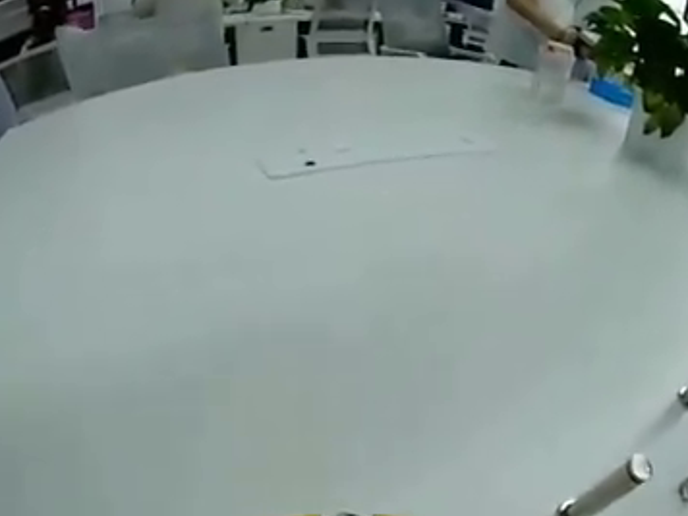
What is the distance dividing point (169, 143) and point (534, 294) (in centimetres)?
43.9

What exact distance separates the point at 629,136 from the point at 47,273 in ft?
2.900

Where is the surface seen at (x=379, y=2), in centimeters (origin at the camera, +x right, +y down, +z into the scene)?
(18.3, -143.6, 194.9)

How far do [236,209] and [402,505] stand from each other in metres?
0.265

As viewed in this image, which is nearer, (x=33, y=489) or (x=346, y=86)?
(x=33, y=489)

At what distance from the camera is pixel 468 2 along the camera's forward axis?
4.921 metres

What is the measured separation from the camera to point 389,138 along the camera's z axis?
1.574ft

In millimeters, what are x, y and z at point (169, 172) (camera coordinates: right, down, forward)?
(-183, -96, 400)

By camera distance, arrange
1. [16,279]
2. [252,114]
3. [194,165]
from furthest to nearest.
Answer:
[252,114], [194,165], [16,279]

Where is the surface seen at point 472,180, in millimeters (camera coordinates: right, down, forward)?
(131, -83, 405)

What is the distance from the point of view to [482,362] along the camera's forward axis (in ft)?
0.721

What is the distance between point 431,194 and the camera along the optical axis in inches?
14.72

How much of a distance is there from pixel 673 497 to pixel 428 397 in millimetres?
164

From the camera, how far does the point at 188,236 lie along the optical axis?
30.5 cm

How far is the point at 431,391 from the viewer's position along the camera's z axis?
203 millimetres

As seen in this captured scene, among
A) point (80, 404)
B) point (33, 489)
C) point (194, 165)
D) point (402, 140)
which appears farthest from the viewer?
point (402, 140)

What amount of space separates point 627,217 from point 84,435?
537mm

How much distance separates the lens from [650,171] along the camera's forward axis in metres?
0.558

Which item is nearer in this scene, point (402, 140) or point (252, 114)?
point (402, 140)

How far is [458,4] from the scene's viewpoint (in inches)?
194.35

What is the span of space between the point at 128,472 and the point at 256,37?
2.842 metres

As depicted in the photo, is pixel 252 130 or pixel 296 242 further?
pixel 252 130

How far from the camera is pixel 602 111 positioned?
34.74 inches
